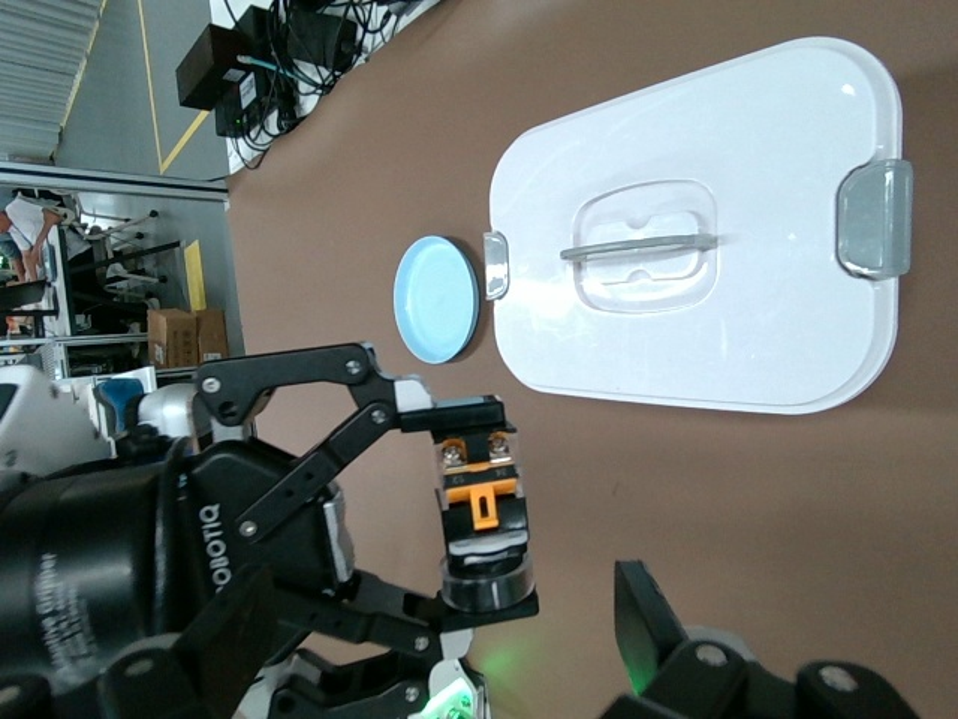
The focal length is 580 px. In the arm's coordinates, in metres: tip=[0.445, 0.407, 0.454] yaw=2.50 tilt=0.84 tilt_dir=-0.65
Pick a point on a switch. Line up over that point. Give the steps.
Switch: pixel (479, 517)
Going straight down, the gripper lands at: (877, 390)
Gap right in the image ≈ -0.020 m
Gap up in the image ≈ 0.003 m
Image right, in the arm's axes = (cos(yaw), sin(yaw)) = (cos(2.50), sin(2.50)) = (-0.801, 0.598)
Image up, in the arm's axes = (-sin(yaw), cos(yaw)) = (-0.598, -0.801)
Move = gap right × image right + gap up × image up = -0.020 × (-0.801, 0.598) + 0.003 × (-0.598, -0.801) = (0.014, -0.014) m
Target = tip + move = (0.445, 0.407) + (0.014, -0.014) = (0.459, 0.393) m
Length of the move = √(0.014² + (-0.014)²) = 0.01980 m
Lined up before moving (within 0.02 m)? 0.01980 < 0.02, so yes
